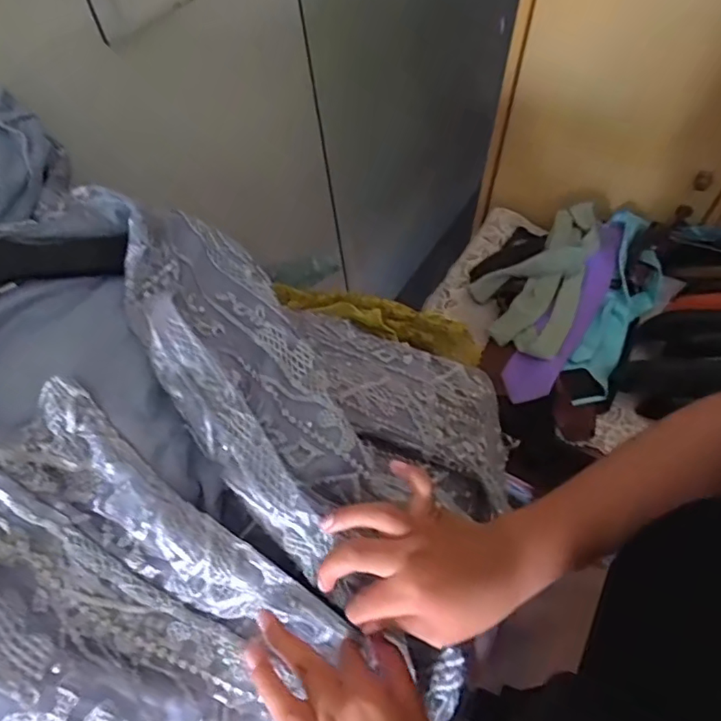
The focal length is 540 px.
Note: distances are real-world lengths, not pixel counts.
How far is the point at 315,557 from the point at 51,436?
0.192 meters

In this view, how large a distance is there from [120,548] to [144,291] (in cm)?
19.6

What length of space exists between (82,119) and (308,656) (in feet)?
2.728

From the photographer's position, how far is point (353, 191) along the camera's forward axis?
1280 millimetres

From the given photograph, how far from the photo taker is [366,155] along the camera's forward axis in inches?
47.84

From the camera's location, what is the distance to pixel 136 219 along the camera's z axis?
1.362 feet

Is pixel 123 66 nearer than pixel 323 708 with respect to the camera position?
No

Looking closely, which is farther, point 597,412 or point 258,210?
point 258,210

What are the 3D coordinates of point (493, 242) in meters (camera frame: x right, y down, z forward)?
(0.230, -0.204, 0.937)

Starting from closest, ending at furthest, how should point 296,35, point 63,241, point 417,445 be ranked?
point 63,241 < point 417,445 < point 296,35

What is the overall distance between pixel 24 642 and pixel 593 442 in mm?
657

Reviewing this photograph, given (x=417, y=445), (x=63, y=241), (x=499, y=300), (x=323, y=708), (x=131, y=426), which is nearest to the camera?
(x=323, y=708)

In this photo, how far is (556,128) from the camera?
0.862m

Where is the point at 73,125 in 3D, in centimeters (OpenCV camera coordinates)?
(-44.2, -36.3, 82.5)

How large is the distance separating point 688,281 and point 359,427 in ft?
2.122

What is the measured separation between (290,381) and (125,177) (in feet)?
2.134

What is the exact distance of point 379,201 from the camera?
1281mm

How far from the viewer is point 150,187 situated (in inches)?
36.09

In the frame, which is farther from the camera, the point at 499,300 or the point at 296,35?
the point at 499,300

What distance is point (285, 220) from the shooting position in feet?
3.156

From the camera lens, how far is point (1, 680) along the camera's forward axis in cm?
29.9

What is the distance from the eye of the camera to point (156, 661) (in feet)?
1.187

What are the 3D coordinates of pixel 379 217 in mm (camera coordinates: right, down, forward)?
(47, -347, 1316)
